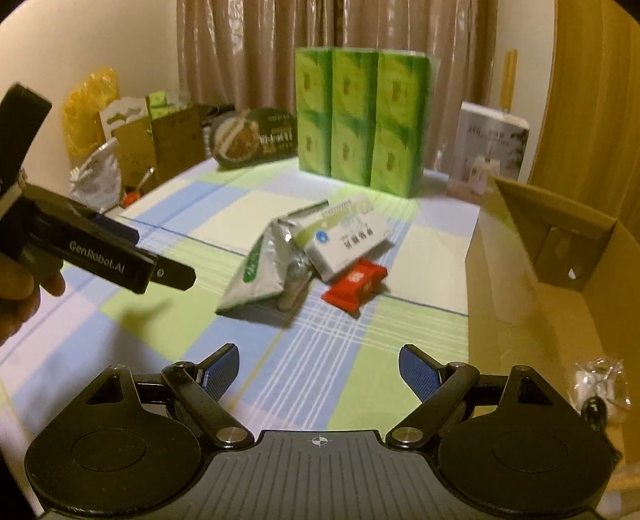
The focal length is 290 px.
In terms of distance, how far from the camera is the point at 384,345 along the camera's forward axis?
0.889ft

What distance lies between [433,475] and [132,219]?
55.7 cm

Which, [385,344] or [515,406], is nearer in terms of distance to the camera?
[515,406]

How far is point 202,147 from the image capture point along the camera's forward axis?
1335mm

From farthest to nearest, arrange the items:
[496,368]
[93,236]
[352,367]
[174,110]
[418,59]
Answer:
[174,110], [418,59], [352,367], [496,368], [93,236]

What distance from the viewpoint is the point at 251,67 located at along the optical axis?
135.2 centimetres

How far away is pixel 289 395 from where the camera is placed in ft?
0.75

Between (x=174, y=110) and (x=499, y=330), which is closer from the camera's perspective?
(x=499, y=330)

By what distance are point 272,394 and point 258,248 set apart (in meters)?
0.16

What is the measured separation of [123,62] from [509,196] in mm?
1972

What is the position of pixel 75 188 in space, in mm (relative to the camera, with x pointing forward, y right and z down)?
(850, -955, -350)

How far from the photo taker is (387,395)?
229 millimetres

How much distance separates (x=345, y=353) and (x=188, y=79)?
2.02m

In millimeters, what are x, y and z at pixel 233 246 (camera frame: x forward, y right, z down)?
(390, -113, -42)

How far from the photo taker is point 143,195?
42.35 inches

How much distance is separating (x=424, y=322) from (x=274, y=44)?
157.2 cm

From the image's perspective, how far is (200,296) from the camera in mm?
315

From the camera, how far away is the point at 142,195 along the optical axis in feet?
3.50

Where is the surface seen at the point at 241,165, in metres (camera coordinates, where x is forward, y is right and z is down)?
(0.601, -0.167, -0.243)

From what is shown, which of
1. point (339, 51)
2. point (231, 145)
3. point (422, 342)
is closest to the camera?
point (422, 342)

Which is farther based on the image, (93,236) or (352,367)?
(352,367)

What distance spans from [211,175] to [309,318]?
44.7 centimetres

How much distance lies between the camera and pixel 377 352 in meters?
0.26
